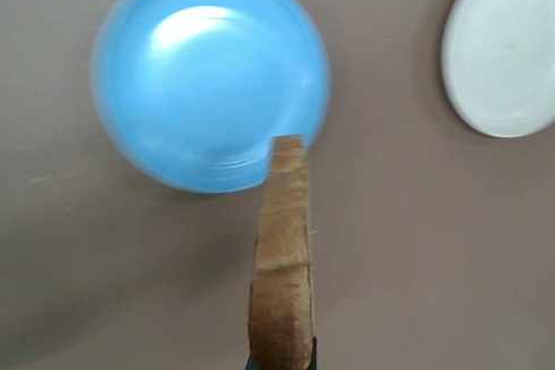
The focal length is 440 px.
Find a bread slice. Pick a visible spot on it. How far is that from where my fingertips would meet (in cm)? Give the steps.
Where the fingertips would meet: pixel (284, 360), depth ≈ 16.4 cm
Bread slice: pixel (282, 274), depth ≈ 13.6 cm
Forward = object depth - fingertip depth = 13.6 - 16.4 = -2.8 cm
Right of the fingertips ≈ 0.1 cm
Down from the fingertips ≈ -3.7 cm
Total distance = √(forward² + right² + down²) = √((-2.8)² + 0.1² + (-3.7)²) = 4.6 cm
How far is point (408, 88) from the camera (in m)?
0.481
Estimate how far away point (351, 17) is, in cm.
43.8
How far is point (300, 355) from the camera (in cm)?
12.7
